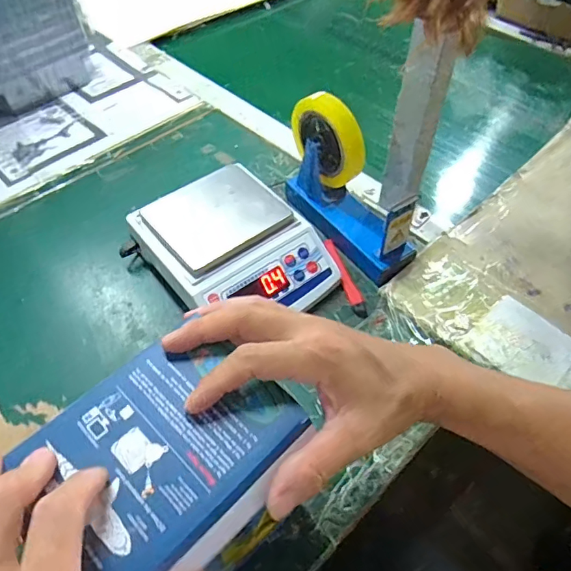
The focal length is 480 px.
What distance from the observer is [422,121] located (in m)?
0.56

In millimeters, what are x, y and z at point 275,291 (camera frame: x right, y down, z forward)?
(-12, 6, 560)

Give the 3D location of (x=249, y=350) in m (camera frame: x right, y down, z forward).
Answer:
(-0.021, 0.038, 0.281)

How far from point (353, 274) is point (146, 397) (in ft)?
1.23

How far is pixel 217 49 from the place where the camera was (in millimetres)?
1026

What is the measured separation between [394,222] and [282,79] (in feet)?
2.05

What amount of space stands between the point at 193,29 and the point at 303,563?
100.0cm

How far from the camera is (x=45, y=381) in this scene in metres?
0.53

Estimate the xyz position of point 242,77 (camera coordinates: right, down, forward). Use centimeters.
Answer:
(-9.3, -45.6, 104.9)

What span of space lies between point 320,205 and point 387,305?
16.7cm

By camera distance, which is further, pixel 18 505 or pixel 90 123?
pixel 90 123

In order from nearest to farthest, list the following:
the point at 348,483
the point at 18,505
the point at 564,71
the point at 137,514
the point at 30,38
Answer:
the point at 18,505 → the point at 137,514 → the point at 348,483 → the point at 30,38 → the point at 564,71

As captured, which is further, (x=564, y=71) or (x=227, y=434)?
(x=564, y=71)

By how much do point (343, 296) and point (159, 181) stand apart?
12.63 inches

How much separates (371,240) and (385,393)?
1.102 feet

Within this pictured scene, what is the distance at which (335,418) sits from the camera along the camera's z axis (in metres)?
0.29

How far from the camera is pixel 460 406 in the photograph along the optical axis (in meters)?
0.31

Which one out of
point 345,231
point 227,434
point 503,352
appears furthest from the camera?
point 345,231

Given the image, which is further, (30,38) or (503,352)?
(30,38)

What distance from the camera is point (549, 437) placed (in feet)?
1.01

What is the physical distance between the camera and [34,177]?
732 millimetres

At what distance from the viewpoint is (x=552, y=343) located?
1.783 ft

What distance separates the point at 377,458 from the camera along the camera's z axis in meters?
0.47
